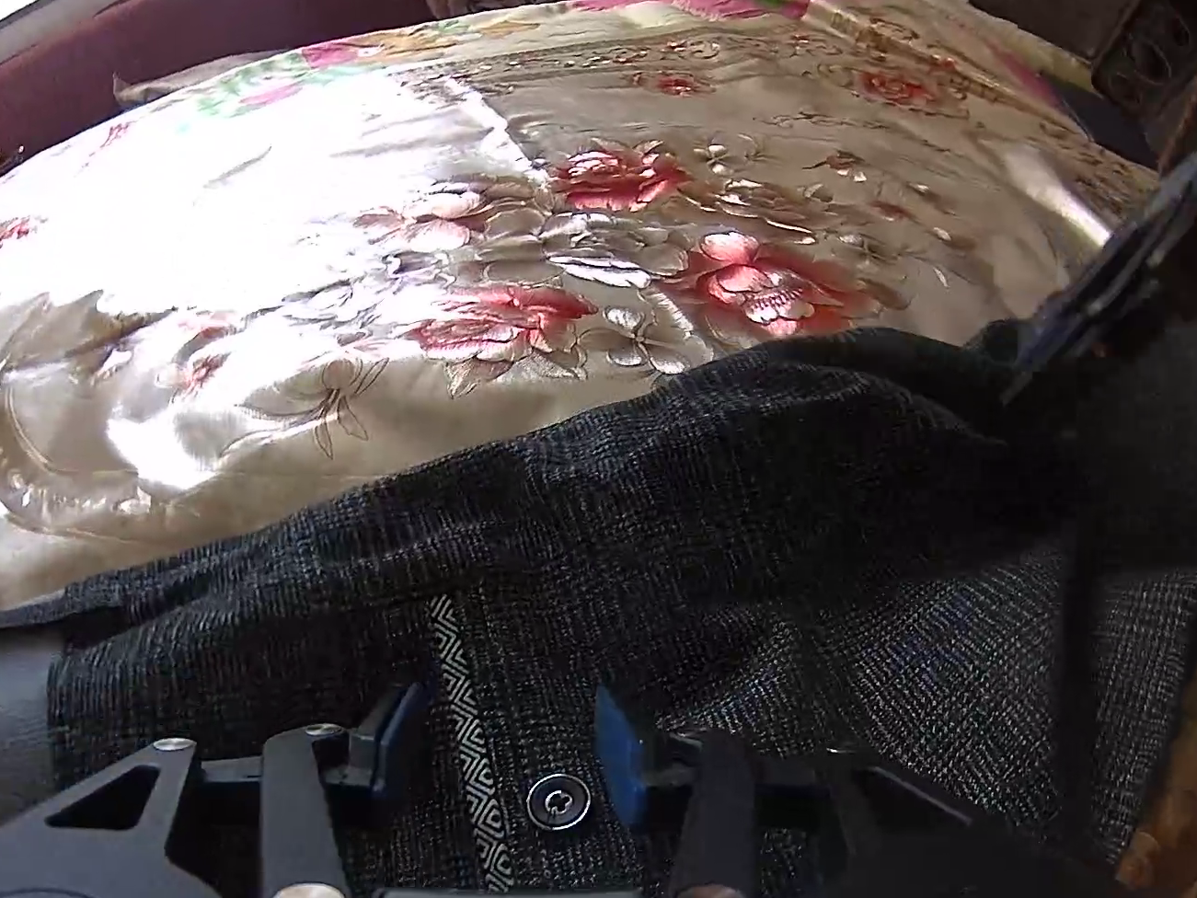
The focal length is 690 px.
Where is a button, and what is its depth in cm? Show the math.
Pixel: (558, 803)
Endpoints: (525, 802), (590, 802)
Span in pixels = 590 - 525 = 65 px
True span ≈ 1.4 cm
Depth = focal length × true span / span in pixels = 690 × 1.4 / 65 = 14.9 cm
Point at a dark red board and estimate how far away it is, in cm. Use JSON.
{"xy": [181, 49], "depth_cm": 143.8}
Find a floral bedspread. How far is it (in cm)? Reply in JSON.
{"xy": [319, 270], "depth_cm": 33.6}
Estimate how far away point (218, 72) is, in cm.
139.5
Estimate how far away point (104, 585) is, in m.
0.185
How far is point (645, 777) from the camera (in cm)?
9.8
